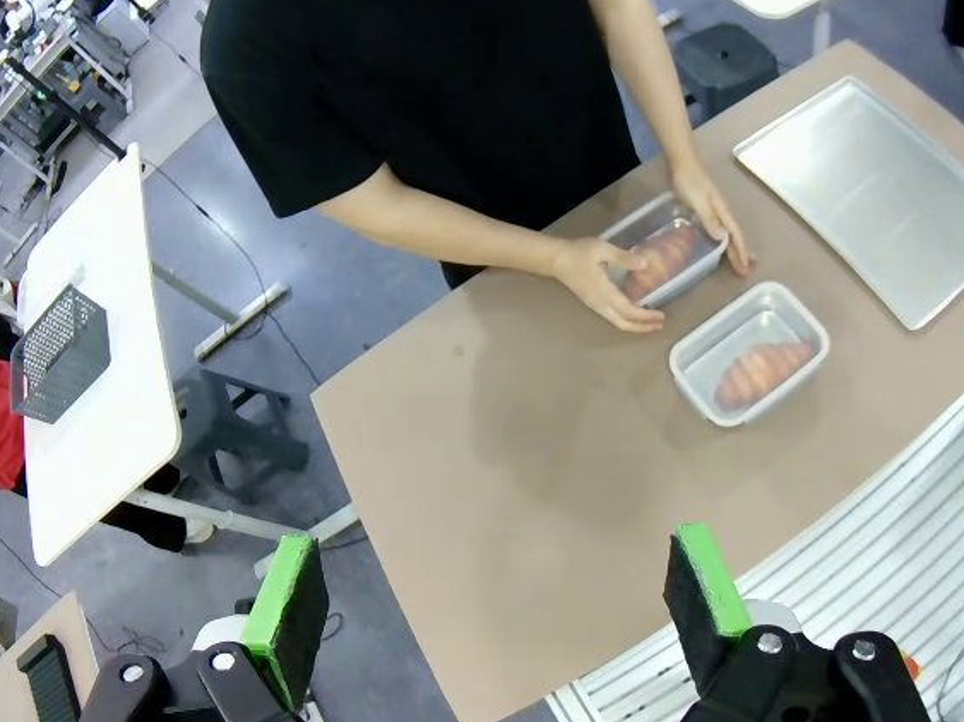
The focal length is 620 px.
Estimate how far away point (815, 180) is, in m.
0.85
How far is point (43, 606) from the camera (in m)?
2.29
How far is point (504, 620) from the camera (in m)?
0.78
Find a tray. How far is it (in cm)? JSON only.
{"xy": [911, 219], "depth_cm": 77.4}
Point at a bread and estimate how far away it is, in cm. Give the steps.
Position in the image: (762, 368)
Opposite edges: (749, 351), (775, 388)
Span in pixels = sqrt((775 - 749)**2 + (388 - 351)**2) = 45 px
True span ~ 5.7 cm
Depth = focal length * true span / span in pixels = 620 * 5.7 / 45 = 78.5 cm
